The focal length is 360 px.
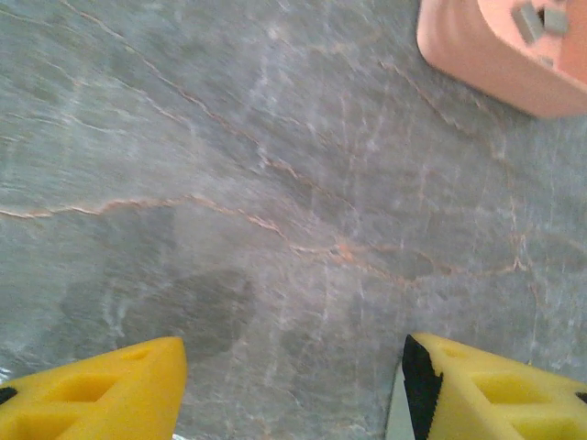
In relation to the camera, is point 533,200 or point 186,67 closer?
point 186,67

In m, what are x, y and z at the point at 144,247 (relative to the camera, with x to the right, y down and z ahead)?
(-0.056, 0.011, 0.140)

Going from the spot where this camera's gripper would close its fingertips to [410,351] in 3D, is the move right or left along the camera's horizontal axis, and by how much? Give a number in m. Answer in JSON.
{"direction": "right", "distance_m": 0.029}

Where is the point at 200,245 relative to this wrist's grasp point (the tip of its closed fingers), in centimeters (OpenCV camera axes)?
(-3.8, -2.5, 5.4)

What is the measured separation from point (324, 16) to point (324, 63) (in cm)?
2.4

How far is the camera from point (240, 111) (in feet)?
0.511

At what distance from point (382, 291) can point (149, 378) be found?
0.432 feet

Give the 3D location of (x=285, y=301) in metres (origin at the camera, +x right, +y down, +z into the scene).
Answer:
(-0.002, 0.036, 0.162)

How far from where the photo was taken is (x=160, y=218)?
14.2cm

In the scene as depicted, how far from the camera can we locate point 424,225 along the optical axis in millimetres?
193

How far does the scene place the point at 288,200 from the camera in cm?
16.3

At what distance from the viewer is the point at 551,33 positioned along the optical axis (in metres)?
0.235

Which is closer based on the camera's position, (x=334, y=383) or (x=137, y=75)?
(x=137, y=75)

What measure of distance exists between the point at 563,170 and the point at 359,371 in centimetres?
19.6

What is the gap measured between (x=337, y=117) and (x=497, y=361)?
12.9 centimetres

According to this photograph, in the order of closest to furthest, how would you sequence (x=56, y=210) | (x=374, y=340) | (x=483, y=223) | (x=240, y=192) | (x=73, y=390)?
1. (x=73, y=390)
2. (x=56, y=210)
3. (x=240, y=192)
4. (x=374, y=340)
5. (x=483, y=223)

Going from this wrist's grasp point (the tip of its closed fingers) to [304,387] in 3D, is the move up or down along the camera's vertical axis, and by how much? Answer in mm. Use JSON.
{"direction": "down", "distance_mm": 41}

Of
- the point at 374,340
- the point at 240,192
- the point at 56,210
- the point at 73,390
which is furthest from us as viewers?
the point at 374,340

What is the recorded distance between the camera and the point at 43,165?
0.419 ft

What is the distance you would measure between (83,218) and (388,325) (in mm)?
146

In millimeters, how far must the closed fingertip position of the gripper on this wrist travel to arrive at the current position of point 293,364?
75

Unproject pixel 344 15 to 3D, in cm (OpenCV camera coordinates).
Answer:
(2.7, -10.2, 17.7)

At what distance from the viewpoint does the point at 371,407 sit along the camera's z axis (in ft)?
0.582

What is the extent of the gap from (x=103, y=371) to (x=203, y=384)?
0.272 feet

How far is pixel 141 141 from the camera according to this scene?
0.140m

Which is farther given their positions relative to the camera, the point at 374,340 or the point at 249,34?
the point at 374,340

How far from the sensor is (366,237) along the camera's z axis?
0.586 feet
